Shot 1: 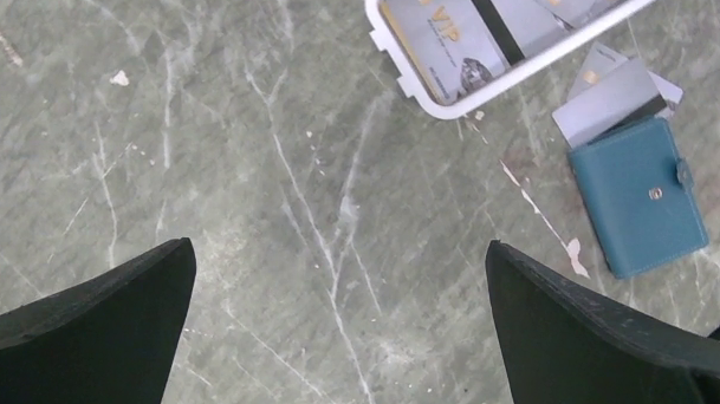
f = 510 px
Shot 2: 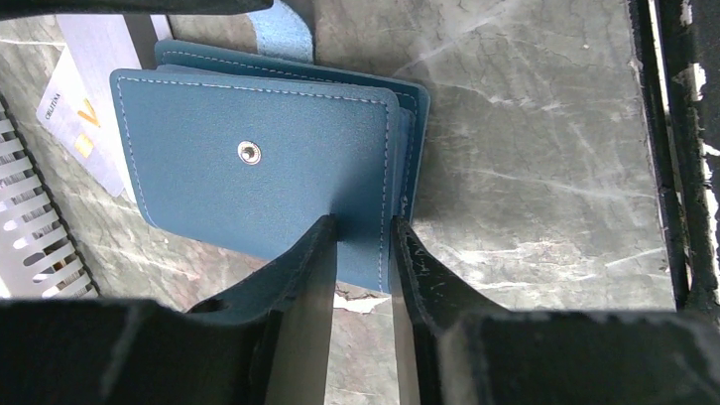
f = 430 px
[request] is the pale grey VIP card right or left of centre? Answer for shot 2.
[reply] left
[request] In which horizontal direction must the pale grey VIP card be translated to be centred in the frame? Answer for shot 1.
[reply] left
